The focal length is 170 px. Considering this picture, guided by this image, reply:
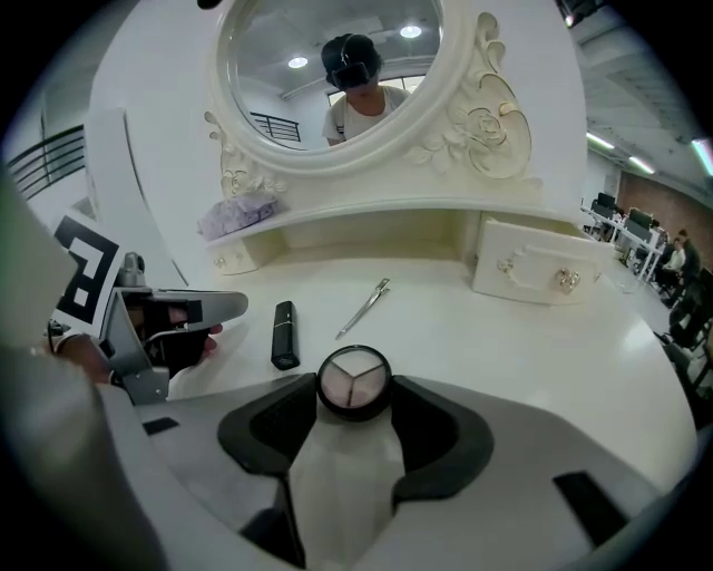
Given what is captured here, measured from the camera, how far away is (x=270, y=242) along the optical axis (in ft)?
1.15

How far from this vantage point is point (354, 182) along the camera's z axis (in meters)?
0.27

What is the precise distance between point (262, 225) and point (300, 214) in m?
0.08

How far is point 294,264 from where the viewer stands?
0.31m

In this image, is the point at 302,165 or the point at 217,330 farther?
the point at 302,165

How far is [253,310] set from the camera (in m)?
0.21

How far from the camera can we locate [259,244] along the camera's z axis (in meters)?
0.32

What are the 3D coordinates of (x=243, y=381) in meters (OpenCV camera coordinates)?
(-0.101, 0.080, 0.123)

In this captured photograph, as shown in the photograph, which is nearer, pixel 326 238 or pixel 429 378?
pixel 429 378

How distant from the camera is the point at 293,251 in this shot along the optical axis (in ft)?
1.21

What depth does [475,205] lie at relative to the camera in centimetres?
14.1

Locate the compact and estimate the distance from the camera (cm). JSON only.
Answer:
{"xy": [354, 384], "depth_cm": 9.6}

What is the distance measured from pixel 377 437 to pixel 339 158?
1.155ft

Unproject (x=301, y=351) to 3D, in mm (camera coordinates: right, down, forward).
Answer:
(-49, 54, 142)

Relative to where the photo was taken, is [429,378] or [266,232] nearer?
[429,378]

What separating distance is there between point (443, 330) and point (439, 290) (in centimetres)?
5.8

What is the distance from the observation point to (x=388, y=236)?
315 millimetres

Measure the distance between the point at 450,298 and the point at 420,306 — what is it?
1.38 inches
